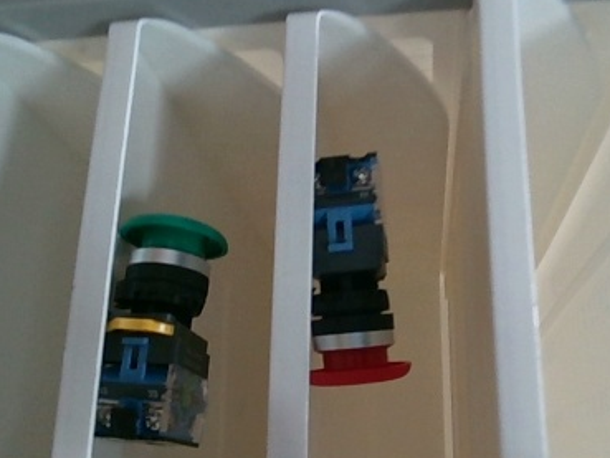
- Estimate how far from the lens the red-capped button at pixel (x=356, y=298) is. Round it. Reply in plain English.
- The camera is separated from the red-capped button at pixel (x=356, y=298) by 8 inches.
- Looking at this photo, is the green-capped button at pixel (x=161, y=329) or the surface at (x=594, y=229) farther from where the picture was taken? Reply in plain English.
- Out of the green-capped button at pixel (x=161, y=329) and the surface at (x=594, y=229), the one further from the camera is the surface at (x=594, y=229).
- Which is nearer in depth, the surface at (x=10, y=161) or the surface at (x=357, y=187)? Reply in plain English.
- Of the surface at (x=10, y=161) and the surface at (x=357, y=187), the lower depth value goes to the surface at (x=357, y=187).
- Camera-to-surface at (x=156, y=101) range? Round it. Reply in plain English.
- In this image, the depth of the surface at (x=156, y=101) is roughly 10 inches.
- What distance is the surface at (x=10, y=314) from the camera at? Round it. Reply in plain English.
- The depth of the surface at (x=10, y=314) is 10 inches.
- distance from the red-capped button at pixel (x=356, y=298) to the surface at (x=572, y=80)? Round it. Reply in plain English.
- The estimated distance from the surface at (x=572, y=80) to the red-capped button at pixel (x=356, y=298) is 5 inches.
